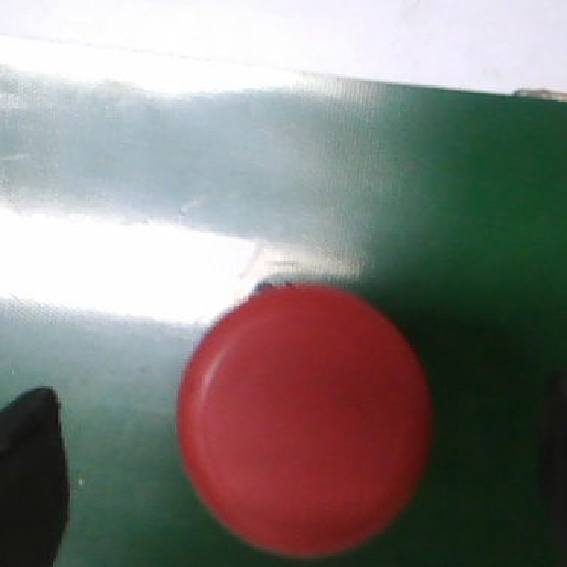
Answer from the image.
### gripper aperture needed for the red button located at (306, 412) (meters)?
0.040 m

